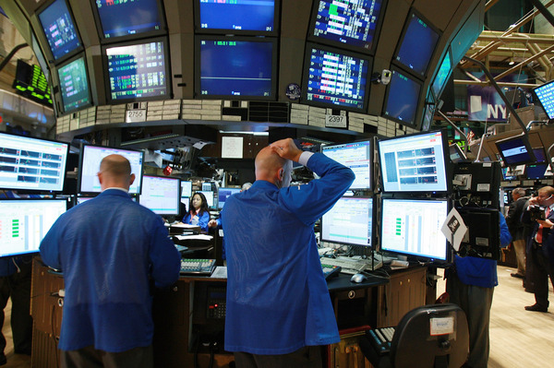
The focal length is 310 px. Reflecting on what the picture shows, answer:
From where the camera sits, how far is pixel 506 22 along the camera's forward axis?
9578 millimetres

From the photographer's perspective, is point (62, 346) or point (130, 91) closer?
point (62, 346)

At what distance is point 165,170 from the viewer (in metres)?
5.55

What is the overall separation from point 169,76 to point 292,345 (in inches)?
100

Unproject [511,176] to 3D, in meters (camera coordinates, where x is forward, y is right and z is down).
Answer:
(6.96, 5.19, -0.16)

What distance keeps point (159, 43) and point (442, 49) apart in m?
3.08

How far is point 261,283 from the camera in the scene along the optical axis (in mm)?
1275

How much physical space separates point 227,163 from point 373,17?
2.72 metres

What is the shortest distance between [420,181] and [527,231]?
4599 mm

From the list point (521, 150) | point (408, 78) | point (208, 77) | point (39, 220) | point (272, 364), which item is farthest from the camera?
point (521, 150)

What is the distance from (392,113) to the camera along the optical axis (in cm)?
340

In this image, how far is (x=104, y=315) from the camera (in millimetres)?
1426

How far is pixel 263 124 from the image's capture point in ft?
9.61

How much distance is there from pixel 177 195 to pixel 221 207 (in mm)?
2979

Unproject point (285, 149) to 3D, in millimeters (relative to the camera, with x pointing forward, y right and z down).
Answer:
(1455, 41, -158)

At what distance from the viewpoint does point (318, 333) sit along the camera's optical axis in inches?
49.3

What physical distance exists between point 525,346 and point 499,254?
7.49 ft

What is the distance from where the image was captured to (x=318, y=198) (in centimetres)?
129

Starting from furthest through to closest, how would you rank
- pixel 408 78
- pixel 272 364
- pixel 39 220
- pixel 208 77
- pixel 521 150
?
pixel 521 150
pixel 408 78
pixel 208 77
pixel 39 220
pixel 272 364

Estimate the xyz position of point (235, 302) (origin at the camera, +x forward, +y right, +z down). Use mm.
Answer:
(1327, -174, 503)

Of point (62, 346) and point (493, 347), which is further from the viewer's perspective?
point (493, 347)

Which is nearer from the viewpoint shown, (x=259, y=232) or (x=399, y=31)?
(x=259, y=232)

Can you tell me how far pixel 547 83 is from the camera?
183 inches
